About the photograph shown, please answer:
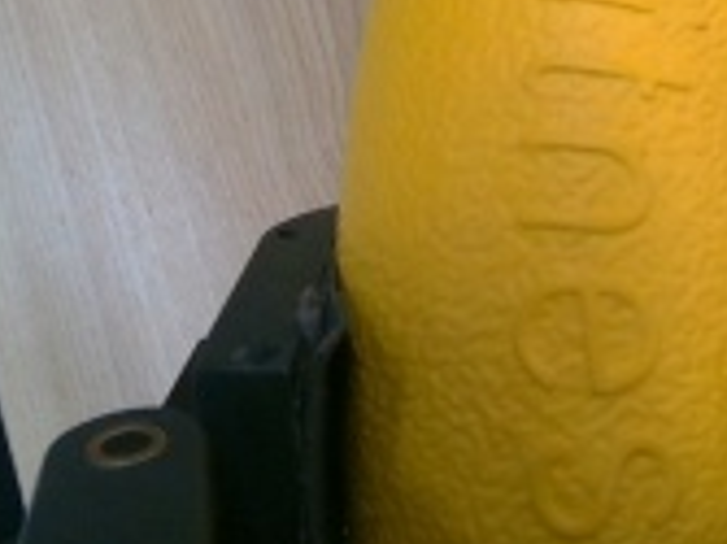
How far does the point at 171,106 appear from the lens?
185mm

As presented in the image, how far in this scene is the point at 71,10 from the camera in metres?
0.194

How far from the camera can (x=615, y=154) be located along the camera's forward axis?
2.84 inches

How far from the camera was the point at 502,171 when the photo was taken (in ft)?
0.243

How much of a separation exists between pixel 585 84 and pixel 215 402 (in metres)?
0.038

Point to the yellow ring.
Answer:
(572, 359)

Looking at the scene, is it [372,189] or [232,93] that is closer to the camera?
[372,189]

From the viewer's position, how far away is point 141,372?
17.9 cm

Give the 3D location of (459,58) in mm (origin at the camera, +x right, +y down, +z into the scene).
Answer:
(8, -17, 76)

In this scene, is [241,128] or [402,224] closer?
[402,224]

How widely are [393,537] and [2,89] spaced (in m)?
0.149

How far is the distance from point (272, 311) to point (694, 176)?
37mm

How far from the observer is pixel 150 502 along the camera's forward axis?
2.58 inches

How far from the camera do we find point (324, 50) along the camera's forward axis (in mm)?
177

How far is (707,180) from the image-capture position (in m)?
0.073

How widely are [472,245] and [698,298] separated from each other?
0.061ft

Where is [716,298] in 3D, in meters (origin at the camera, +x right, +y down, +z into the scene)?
(0.028, 0.002, 0.073)
